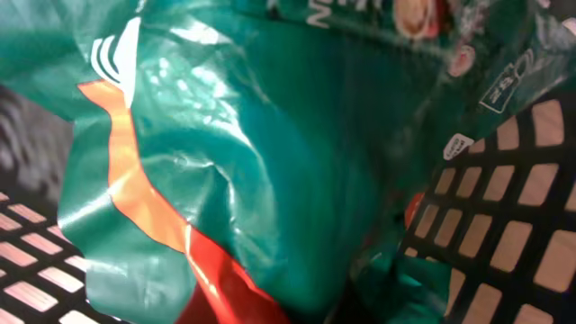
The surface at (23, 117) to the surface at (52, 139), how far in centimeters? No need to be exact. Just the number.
3
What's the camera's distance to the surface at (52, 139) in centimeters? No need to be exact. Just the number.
27
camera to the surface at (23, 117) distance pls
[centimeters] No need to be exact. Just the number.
27
